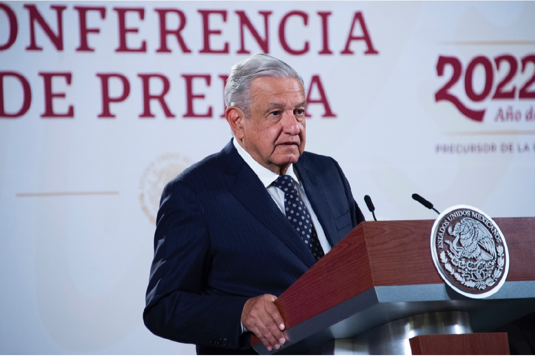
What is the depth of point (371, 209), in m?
6.528
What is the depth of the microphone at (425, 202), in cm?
642.0
